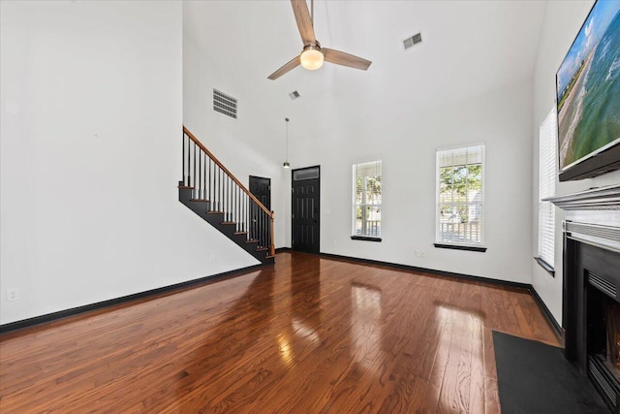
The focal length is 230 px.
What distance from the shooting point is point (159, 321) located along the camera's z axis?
264 centimetres

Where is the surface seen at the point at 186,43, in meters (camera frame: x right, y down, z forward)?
(-2.49, -3.30, 4.71)

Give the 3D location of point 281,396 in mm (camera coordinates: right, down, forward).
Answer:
(-191, 1263, 1564)

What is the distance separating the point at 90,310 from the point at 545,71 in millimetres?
6279

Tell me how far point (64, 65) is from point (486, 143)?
6.00 meters

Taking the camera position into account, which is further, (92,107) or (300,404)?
(92,107)

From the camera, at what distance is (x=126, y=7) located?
10.3ft

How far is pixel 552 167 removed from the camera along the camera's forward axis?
266 centimetres

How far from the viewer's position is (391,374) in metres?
1.76

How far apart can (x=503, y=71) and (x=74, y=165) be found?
6024 millimetres

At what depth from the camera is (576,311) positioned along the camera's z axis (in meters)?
1.83

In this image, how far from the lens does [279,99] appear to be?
565 centimetres

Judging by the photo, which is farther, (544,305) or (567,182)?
(544,305)

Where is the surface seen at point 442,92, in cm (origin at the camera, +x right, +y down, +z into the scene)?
(236, -204, 418)

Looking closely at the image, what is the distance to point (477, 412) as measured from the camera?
1442 mm

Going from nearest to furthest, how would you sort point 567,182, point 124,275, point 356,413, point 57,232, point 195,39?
point 356,413 < point 567,182 < point 57,232 < point 124,275 < point 195,39

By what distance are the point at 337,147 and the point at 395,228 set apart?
8.01 feet

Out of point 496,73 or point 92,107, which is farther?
point 496,73

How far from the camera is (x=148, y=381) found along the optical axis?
1.71 metres

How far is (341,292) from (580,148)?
2902 millimetres

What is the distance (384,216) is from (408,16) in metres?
3.40

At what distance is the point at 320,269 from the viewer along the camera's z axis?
4891 millimetres

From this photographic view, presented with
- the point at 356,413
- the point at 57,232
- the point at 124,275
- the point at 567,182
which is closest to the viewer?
the point at 356,413
